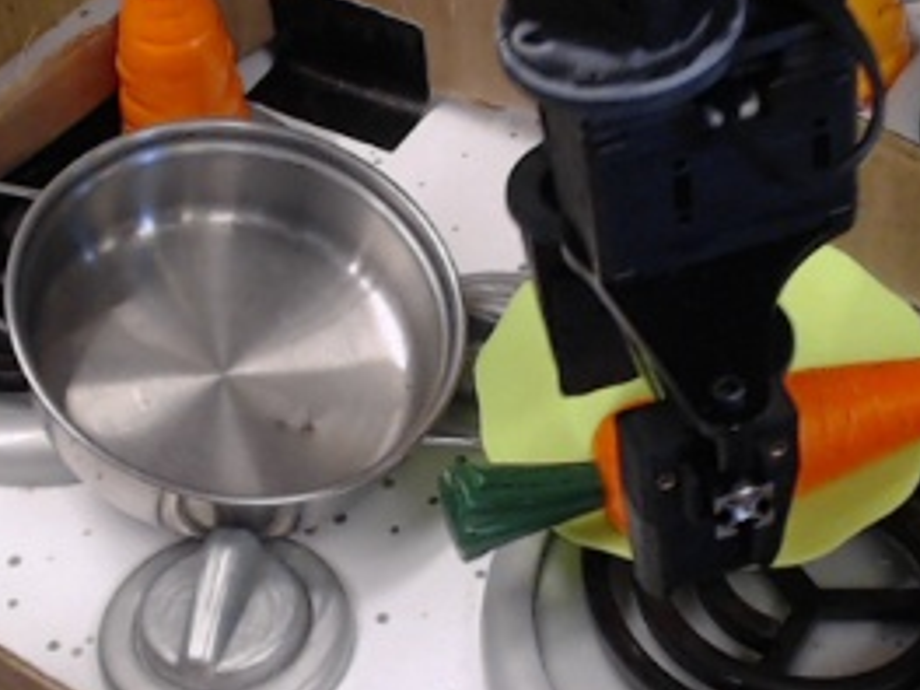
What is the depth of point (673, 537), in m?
0.367
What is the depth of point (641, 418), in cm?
35.6
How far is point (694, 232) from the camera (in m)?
0.355
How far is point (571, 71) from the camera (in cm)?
32.7
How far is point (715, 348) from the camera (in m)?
0.345
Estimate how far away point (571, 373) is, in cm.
42.9
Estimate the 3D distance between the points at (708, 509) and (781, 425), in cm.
2.1
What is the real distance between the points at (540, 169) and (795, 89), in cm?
7.4
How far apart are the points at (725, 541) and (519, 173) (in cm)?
8.0
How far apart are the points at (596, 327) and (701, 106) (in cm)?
9.3
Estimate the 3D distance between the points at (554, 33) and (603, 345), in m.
0.107
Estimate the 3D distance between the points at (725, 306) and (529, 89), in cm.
5.1
